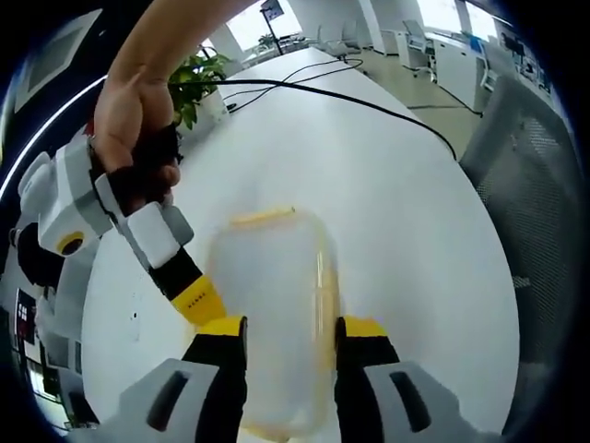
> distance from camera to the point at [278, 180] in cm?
Depth: 29.2cm.
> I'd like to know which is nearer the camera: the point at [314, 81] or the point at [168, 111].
Closer: the point at [168, 111]
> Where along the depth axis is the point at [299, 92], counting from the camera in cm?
Roughly 47.6cm from the viewpoint.
